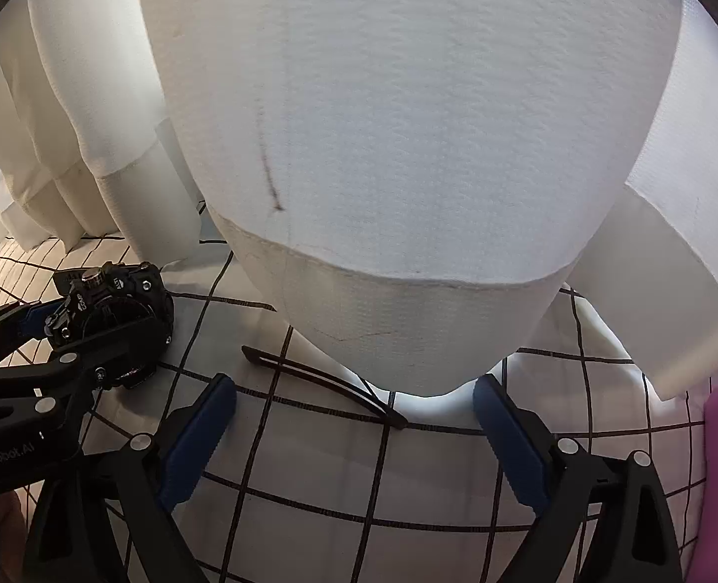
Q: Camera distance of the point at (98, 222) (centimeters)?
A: 12.8
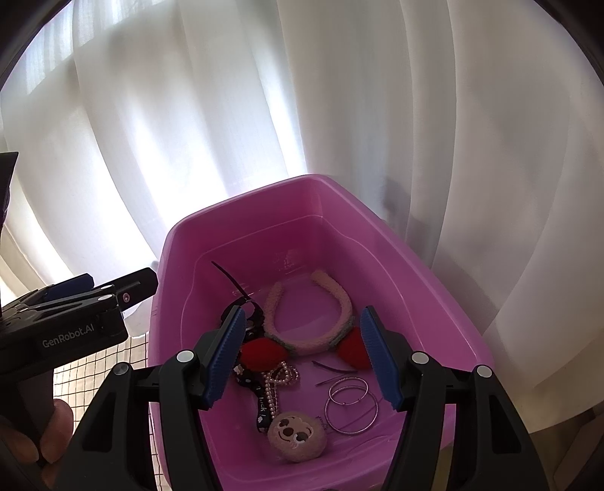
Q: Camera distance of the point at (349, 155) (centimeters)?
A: 30.9
